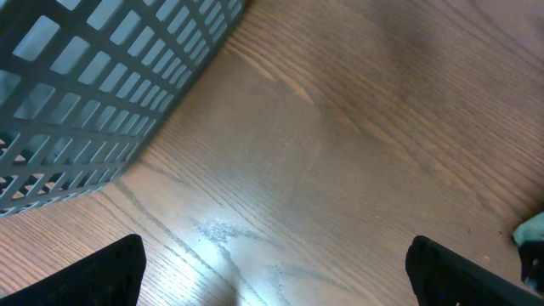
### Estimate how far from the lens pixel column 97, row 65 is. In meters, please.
0.192 meters

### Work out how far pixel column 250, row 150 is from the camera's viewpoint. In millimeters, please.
373 millimeters

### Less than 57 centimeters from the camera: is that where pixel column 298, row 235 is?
yes

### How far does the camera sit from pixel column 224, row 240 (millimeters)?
369 millimeters

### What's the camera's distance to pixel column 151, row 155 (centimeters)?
37.9 centimeters

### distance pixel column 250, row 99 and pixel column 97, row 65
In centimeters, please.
20.6 centimeters

